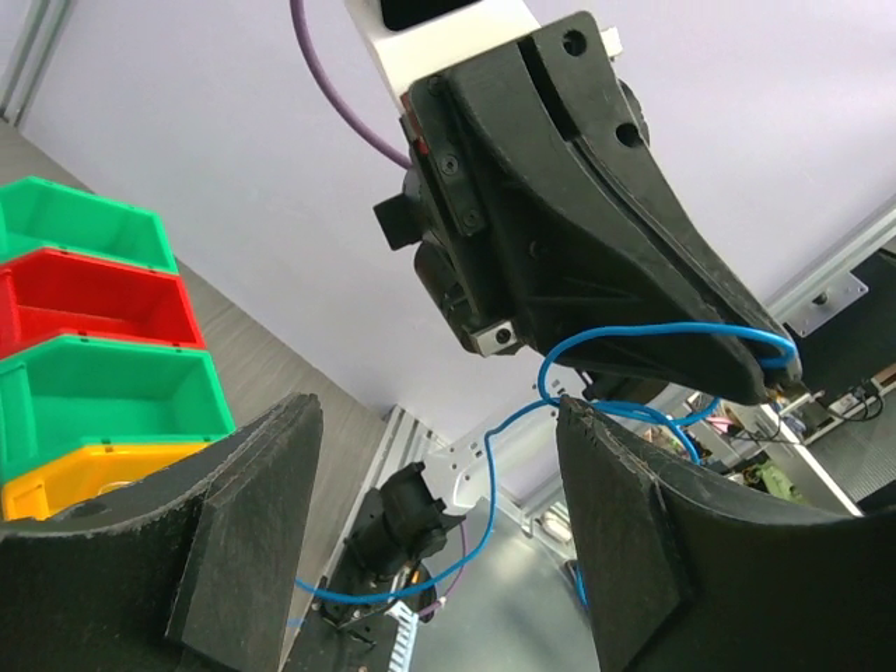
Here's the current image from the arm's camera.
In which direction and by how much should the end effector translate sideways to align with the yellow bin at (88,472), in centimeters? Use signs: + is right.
-29
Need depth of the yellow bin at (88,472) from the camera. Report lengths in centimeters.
44
